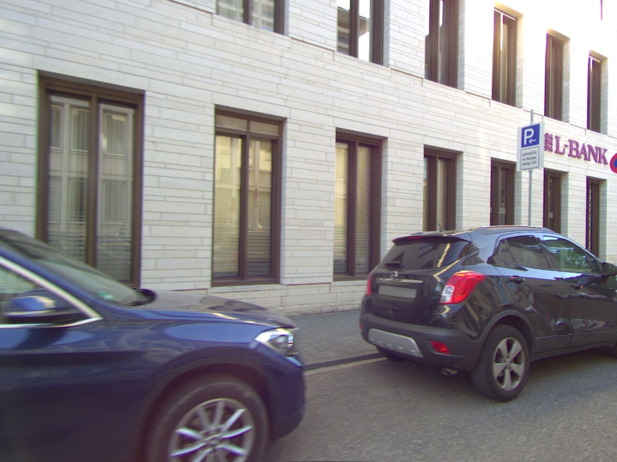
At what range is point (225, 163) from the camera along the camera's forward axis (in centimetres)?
706

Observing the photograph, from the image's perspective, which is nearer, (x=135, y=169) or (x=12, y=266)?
(x=12, y=266)

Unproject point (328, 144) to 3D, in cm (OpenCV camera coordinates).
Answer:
(41, -165, 758)

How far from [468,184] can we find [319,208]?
4396 mm

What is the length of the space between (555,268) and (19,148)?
273 inches

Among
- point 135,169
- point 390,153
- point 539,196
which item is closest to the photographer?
point 135,169

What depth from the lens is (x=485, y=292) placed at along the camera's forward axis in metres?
3.47

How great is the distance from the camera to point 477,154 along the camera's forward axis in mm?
9608

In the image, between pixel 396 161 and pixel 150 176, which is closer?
pixel 150 176

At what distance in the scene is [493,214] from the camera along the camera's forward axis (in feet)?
34.0

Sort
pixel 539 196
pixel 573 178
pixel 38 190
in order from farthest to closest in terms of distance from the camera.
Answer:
pixel 573 178 > pixel 539 196 > pixel 38 190

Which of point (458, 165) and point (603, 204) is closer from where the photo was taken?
point (458, 165)

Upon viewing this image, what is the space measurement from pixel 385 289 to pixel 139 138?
460 centimetres

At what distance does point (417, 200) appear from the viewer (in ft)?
28.3

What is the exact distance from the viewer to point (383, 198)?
324 inches

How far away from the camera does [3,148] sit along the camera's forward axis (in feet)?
17.3

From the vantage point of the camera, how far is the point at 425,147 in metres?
9.02

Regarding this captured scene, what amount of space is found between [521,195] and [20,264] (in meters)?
11.4

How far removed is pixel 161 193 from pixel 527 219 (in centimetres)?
971

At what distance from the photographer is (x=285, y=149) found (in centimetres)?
713

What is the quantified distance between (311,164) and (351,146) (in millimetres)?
1319

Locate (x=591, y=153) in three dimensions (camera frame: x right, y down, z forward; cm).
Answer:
(942, -247, 1211)

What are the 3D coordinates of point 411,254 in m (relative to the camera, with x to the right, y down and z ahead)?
(1.11, 0.25, 4.00)
